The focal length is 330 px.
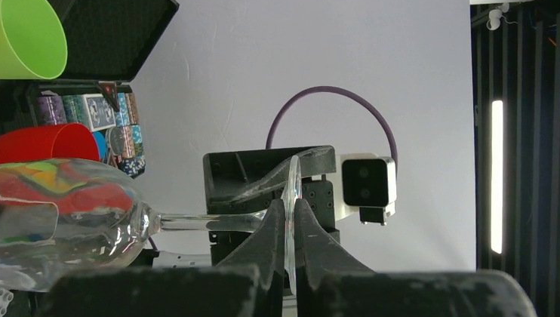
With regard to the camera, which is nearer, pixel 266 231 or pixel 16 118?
pixel 266 231

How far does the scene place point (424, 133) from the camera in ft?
2.846

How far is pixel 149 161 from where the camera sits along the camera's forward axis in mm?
880

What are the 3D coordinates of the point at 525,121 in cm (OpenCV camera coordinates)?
(157.7, -24.0, 199.3)

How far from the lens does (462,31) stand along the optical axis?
0.839 meters

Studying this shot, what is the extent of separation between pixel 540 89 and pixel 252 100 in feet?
6.336

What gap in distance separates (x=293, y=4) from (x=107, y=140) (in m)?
0.551

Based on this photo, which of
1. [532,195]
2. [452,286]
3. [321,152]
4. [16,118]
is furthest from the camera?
[532,195]

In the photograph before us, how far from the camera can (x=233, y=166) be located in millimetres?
237

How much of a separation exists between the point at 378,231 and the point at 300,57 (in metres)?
0.520

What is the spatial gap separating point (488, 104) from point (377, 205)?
8.430 ft

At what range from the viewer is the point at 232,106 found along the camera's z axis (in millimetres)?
865

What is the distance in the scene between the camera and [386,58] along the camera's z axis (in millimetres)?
847

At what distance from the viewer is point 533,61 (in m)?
1.936

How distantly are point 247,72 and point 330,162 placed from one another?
655 millimetres

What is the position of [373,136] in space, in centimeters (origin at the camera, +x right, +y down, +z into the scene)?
(25.2, -6.0, 86.9)

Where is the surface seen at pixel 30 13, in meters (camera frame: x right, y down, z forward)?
(-0.249, -0.145, 0.337)

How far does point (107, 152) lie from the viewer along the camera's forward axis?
631 millimetres

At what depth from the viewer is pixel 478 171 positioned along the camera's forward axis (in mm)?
2481

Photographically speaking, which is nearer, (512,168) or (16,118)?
(16,118)

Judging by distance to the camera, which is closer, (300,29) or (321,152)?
(321,152)

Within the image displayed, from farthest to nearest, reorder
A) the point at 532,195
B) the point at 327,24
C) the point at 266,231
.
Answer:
1. the point at 532,195
2. the point at 327,24
3. the point at 266,231

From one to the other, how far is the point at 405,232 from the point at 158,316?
961 mm
